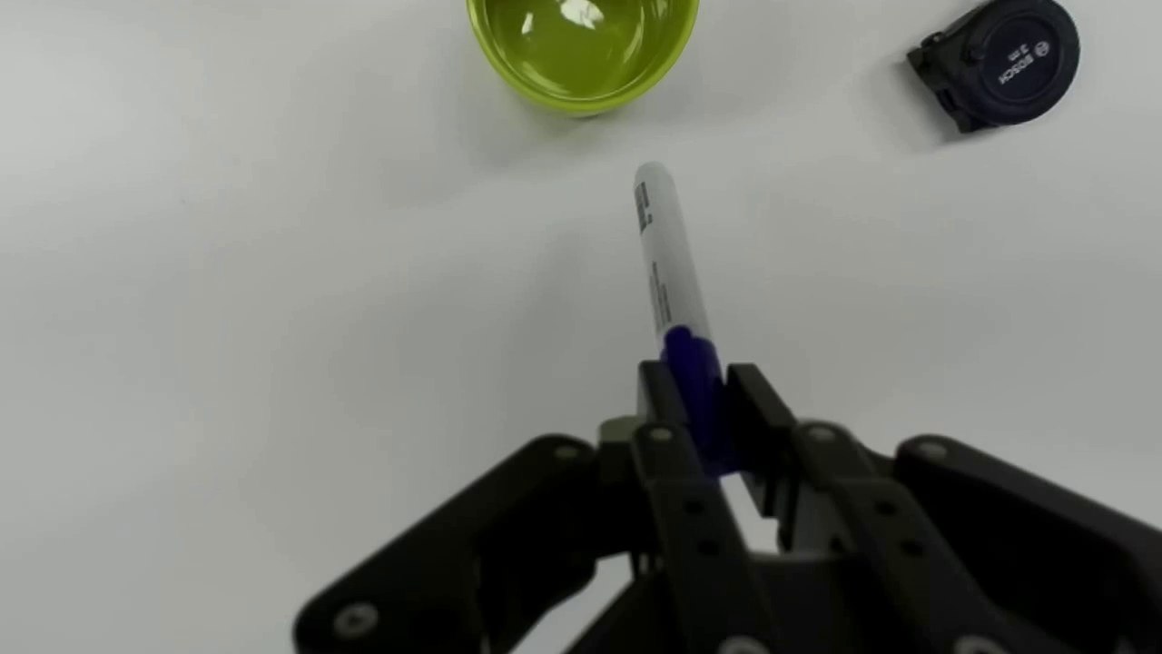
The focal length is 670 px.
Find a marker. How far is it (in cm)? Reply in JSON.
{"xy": [675, 296], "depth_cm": 19.5}
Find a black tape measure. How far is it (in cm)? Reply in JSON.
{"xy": [994, 64], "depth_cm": 31.8}
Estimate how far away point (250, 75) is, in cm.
32.8
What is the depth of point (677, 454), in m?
0.12
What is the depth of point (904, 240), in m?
0.37
